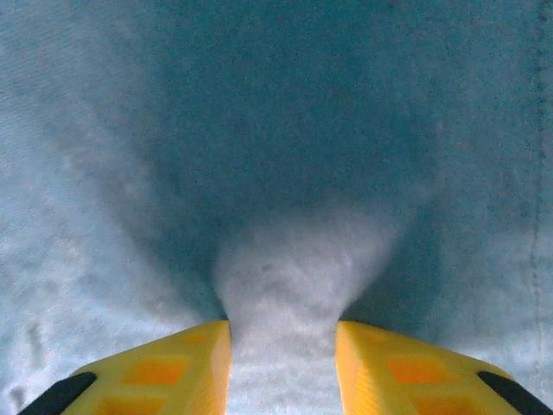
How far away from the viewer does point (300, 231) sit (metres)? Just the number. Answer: 0.077
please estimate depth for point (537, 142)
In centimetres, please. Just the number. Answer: 6.0
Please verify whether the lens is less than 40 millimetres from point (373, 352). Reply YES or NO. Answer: NO
